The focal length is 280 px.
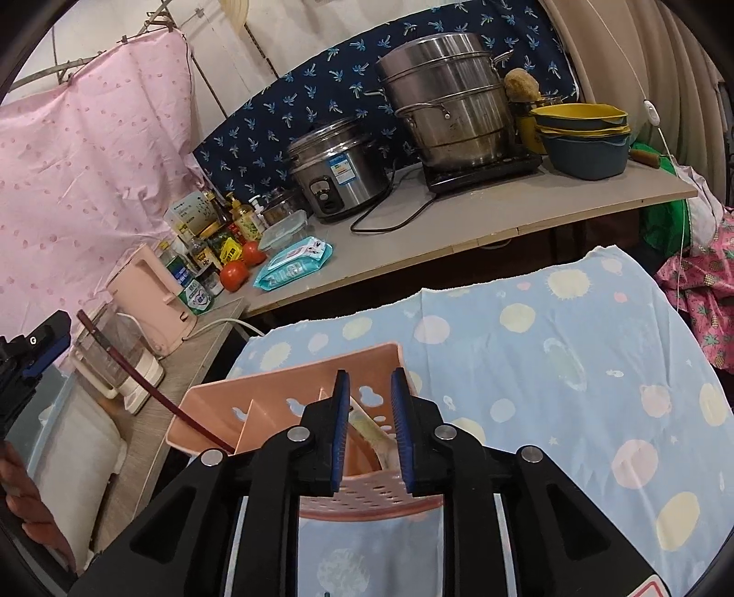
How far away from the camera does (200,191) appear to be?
1000mm

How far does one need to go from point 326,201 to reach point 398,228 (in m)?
0.258

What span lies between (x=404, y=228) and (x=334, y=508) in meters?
0.493

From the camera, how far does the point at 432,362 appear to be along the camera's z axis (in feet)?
1.016

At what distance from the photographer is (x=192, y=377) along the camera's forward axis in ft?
1.403

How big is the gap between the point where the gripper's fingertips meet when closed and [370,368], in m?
0.041

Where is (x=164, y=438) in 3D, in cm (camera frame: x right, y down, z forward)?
(-33.1, 21.0, 33.5)

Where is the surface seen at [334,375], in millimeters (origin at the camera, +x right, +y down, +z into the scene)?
(-22, 43, 177)

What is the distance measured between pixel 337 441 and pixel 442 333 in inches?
11.02

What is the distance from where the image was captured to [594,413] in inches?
7.11

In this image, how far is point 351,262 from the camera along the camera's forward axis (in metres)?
0.538

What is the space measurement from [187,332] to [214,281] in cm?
23.6

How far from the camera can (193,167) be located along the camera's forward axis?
0.913m

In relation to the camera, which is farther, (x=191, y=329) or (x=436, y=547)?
(x=191, y=329)

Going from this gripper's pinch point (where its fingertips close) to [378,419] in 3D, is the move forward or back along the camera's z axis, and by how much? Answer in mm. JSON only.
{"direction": "forward", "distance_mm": 70}

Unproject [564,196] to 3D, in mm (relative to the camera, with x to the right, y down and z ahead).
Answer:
(362, -208, 407)

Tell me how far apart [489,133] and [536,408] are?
21.66 inches

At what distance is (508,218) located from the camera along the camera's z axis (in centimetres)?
42.6

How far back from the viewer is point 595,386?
197mm

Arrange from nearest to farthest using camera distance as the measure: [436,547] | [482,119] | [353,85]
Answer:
[436,547] → [482,119] → [353,85]

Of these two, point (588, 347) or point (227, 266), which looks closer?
point (588, 347)

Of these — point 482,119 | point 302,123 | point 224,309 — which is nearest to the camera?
point 482,119

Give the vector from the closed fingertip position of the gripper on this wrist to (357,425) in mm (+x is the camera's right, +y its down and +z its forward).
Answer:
(-9, 43, 55)

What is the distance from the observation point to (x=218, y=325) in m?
0.537

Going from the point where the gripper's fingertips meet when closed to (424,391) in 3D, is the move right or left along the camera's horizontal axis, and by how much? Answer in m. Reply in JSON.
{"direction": "right", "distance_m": 0.057}

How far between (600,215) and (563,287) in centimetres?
20.7
